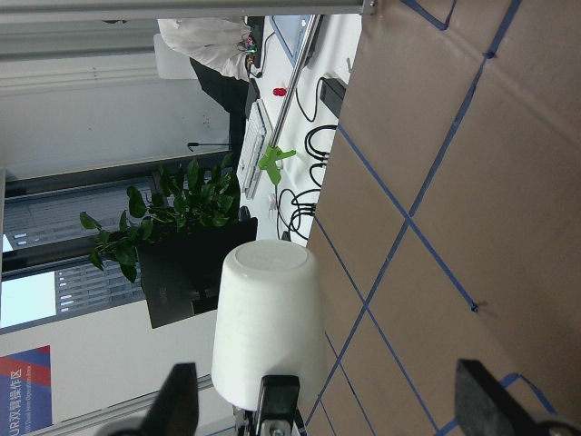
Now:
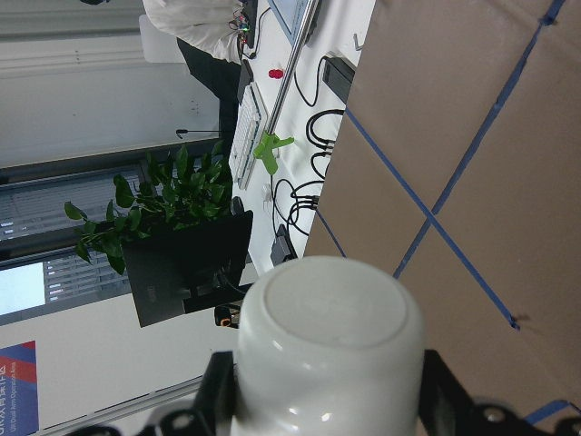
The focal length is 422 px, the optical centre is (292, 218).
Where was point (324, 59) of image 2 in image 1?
[321, 80]
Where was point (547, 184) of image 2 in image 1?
[495, 188]
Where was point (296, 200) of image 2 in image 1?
[297, 207]
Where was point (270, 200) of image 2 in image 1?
[275, 208]
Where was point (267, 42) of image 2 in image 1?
[272, 63]
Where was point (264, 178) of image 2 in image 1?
[269, 188]
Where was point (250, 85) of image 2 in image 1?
[256, 102]
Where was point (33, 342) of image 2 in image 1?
[47, 347]
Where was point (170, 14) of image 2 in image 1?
[183, 36]
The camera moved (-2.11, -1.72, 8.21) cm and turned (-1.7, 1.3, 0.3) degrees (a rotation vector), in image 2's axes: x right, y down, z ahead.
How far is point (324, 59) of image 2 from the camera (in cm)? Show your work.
In image 1: (321, 80)
Lens distortion: small
Corrected for the turn = (321, 80) rotated by (1.7, -1.3, -0.3) degrees = (311, 66)
Parallax in x = 311 - 324 = -13 px
Pixels from centre = 311 - 292 = 19 px
Depth = (focal length × move right - pixels from centre × move ahead) / parallax = (422 × (-2.11) - 19 × 8.21) / (-13) = (-890.42 - 155.99) / (-13) = -1046.41 / (-13) = 80.5 cm
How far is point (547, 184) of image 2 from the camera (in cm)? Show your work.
In image 1: (495, 188)
Lens distortion: small
Corrected for the turn = (495, 188) rotated by (1.7, -1.3, -0.3) degrees = (484, 175)
Parallax in x = 484 - 547 = -63 px
Pixels from centre = 484 - 292 = 192 px
Depth = (focal length × move right - pixels from centre × move ahead) / parallax = (422 × (-2.11) - 192 × 8.21) / (-63) = (-890.42 - 1576.32) / (-63) = -2466.74 / (-63) = 39.2 cm
